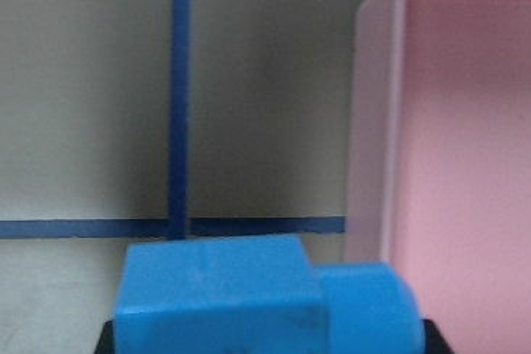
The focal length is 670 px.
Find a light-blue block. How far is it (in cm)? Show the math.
Pixel: (218, 318)
Endpoints: (116, 346), (325, 344)
Size in pixels = √((325 − 116)² + (346 − 344)²) = 209 px
True size ≈ 3.7 cm
Distance = focal length × true size / size in pixels = 670 × 3.7 / 209 = 11.9 cm
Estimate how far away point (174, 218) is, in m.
0.36
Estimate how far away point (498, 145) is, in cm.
36.8
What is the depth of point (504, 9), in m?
0.36
